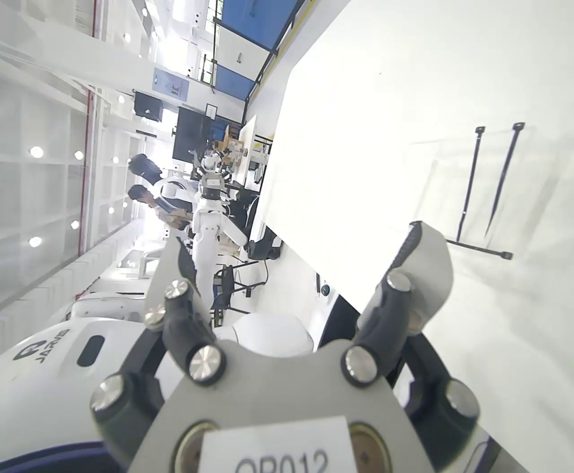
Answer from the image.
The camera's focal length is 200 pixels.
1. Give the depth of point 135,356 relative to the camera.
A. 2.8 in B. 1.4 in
A. 2.8 in
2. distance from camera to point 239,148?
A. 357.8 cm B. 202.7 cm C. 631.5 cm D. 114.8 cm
B. 202.7 cm
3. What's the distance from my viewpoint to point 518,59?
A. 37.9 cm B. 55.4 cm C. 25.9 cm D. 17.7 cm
D. 17.7 cm
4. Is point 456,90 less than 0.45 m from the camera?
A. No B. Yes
B. Yes
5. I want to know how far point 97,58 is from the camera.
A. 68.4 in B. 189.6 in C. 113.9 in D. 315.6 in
C. 113.9 in
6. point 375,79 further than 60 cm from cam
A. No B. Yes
A. No
